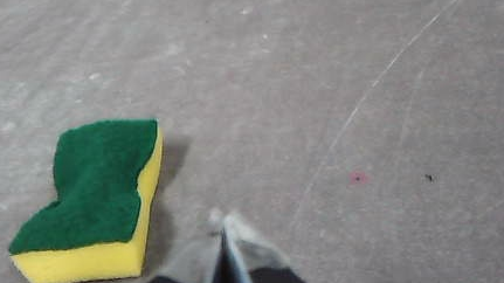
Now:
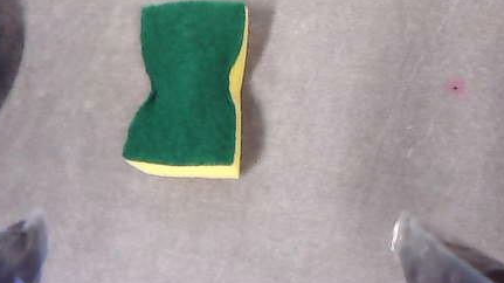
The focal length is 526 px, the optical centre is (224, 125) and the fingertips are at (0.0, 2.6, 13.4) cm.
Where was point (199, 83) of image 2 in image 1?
[105, 176]
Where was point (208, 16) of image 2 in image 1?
[122, 130]
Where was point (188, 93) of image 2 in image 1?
[92, 183]
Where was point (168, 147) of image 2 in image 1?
[62, 231]
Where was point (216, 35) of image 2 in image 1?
[128, 143]
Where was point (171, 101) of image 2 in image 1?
[74, 195]
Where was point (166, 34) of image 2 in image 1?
[79, 145]
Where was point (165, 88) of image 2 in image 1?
[70, 190]
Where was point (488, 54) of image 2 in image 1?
[382, 152]
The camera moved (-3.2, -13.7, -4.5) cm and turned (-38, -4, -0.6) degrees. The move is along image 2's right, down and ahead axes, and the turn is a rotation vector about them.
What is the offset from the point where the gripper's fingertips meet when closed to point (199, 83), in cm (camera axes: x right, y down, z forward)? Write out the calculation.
In image 1: (105, 176)
Lens distortion: small
Without the rotation = (105, 176) rotated by (38, 4, 0.6) degrees = (128, -209)
Disparity in y = -209 − 83 = -292 px
Pixels from centre = -209 − 125 = -334 px
Depth = (focal length × move down − pixels from centre × move ahead) ÷ disparity = (526 × (-13.7) − (-334) × (-4.5)) ÷ (-292) = (-7206.2 − 1503) ÷ (-292) = -8709.2 ÷ (-292) = 29.8 cm
Right of the camera = (x − centre x) × depth ÷ focal length = (199 − 224) × 29.8 ÷ 526 = -1.4 cm
Down from the camera = (y − centre y) × depth ÷ focal length = (83 − 125) × 29.8 ÷ 526 = -2.4 cm
Offset = (right, down, depth) − fingertips = (-1.4, -2.4, 29.8) − (0.0, 2.6, 13.4) = (-1.4, -5.0, 16.4) cm
Between the fingers? no
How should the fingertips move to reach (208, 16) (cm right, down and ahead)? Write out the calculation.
In image 1: (122, 130)
Lens distortion: small
Without the rotation = (122, 130) rotated by (38, 4, 0.6) degrees = (142, -277)
Disparity in y = -277 − 16 = -293 px
Pixels from centre = -277 − 125 = -402 px
Depth = (focal length × move down − pixels from centre × move ahead) ÷ disparity = (526 × (-13.7) − (-402) × (-4.5)) ÷ (-293) = (-7206.2 − 1809) ÷ (-293) = -9015.2 ÷ (-293) = 30.8 cm
Right of the camera = (x − centre x) × depth ÷ focal length = (208 − 224) × 30.8 ÷ 526 = -0.9 cm
Down from the camera = (y − centre y) × depth ÷ focal length = (16 − 125) × 30.8 ÷ 526 = -6.4 cm
Offset = (right, down, depth) − fingertips = (-0.9, -6.4, 30.8) − (0.0, 2.6, 13.4) = (-0.9, -9.0, 17.4) cm
Between the fingers? no
